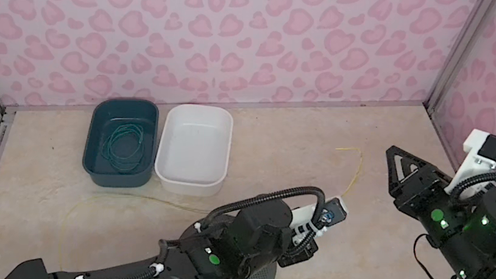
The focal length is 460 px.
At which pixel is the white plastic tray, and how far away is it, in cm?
(194, 147), 116.0 cm
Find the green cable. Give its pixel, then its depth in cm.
(125, 165), 109.3 cm
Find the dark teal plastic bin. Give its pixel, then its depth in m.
(121, 148), 1.163 m
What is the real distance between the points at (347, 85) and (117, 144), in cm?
63.0
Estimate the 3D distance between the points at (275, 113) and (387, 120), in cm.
29.6
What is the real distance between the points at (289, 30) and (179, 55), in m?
0.274
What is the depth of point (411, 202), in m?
0.583
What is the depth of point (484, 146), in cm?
56.8
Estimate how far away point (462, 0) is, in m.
1.025
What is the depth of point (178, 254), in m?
0.573
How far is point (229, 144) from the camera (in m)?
1.069
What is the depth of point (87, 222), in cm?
101.1
